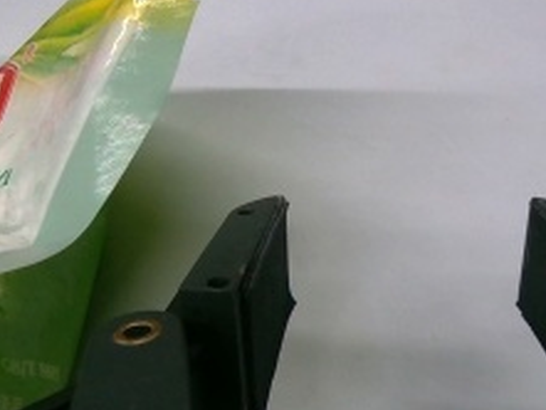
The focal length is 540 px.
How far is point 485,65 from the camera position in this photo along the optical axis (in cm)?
21.4

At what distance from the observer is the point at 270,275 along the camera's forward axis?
0.289 ft

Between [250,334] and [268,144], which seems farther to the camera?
[268,144]

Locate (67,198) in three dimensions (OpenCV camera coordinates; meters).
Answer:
(-0.031, -0.001, 0.090)

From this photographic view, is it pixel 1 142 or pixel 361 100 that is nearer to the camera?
pixel 1 142

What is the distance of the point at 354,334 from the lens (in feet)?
0.451

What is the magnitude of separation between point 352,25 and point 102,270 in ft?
0.525

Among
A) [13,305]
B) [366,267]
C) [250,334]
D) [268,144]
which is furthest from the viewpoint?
[268,144]

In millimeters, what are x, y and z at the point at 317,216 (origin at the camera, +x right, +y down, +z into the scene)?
(15, 4, 170)

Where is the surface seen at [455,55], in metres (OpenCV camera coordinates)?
(0.079, -0.064, 0.223)

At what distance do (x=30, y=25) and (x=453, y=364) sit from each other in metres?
0.273

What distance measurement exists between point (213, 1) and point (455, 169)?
0.176 metres

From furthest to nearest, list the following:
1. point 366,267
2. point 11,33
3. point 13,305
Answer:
point 11,33 → point 366,267 → point 13,305

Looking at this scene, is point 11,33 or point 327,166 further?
point 11,33

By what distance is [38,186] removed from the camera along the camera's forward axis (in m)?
0.096

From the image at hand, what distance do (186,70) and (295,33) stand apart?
2.11 inches

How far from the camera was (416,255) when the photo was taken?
0.498ft

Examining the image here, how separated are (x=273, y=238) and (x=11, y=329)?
0.061 m

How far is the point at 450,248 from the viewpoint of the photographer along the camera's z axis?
151mm

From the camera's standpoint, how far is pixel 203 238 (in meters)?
0.171

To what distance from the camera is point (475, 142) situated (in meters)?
0.182

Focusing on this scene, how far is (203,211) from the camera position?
7.10 inches
